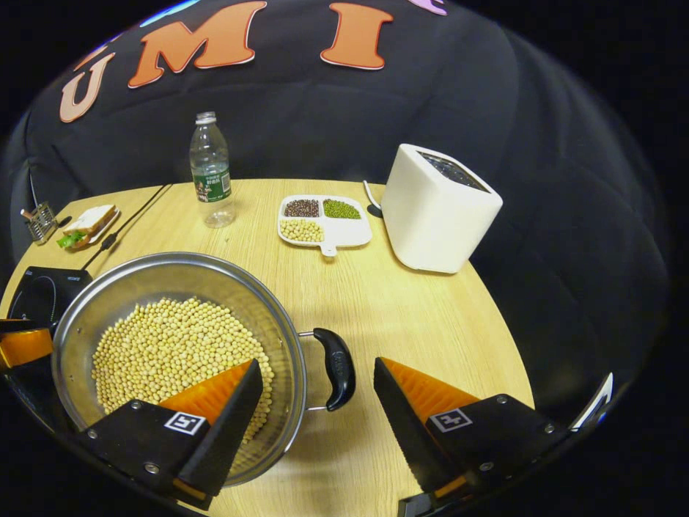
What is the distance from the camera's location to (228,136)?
1.460 ft

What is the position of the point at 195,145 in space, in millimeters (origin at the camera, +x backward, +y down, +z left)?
(-246, -184, 202)

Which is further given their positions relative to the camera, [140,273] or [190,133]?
[190,133]

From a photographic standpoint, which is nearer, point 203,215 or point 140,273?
point 140,273

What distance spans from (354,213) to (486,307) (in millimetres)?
275

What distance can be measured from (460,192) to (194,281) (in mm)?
303

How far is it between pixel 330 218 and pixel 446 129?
1.458 feet

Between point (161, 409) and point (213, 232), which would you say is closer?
point (161, 409)

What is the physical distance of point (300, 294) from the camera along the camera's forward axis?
0.274 m

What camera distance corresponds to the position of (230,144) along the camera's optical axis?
46.1 cm

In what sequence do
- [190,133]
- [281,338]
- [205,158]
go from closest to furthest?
1. [281,338]
2. [205,158]
3. [190,133]

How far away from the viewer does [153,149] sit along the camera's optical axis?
404 millimetres

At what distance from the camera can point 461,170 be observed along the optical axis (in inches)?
12.31

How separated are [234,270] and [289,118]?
17.96 inches

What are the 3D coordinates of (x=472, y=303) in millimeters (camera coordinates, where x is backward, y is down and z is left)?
(-298, 70, -186)

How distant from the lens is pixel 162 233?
12.34 inches

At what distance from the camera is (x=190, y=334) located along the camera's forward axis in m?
0.191

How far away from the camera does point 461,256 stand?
0.950 feet

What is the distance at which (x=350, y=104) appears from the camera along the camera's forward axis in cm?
44.1

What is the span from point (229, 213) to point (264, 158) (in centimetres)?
25.7

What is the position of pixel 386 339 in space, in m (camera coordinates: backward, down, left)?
(-0.243, 0.100, -0.048)

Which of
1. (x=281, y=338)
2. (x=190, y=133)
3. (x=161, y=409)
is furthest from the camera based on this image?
(x=190, y=133)

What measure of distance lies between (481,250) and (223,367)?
780mm
